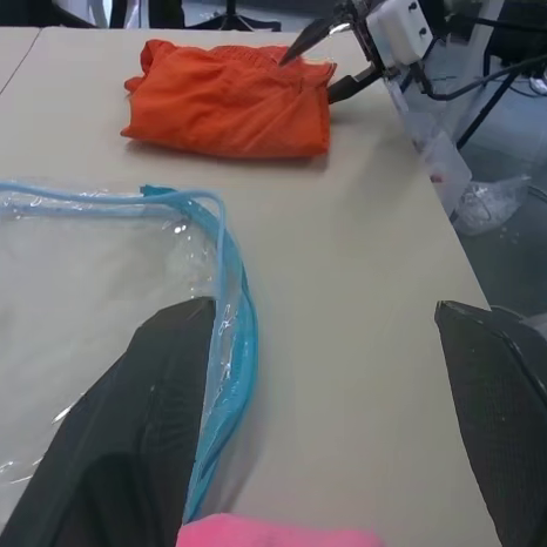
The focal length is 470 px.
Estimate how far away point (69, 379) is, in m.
0.23
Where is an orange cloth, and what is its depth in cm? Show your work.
Position in the image: (221, 100)
Endpoints: (130, 95), (328, 105)
Size in pixels = sqrt((328 - 130)**2 + (105 - 95)**2) = 198 px
True size ~ 17.0 cm
Depth = focal length * true size / size in pixels = 470 * 17.0 / 198 = 40.4 cm
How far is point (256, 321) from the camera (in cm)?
25.4
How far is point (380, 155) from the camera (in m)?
0.39
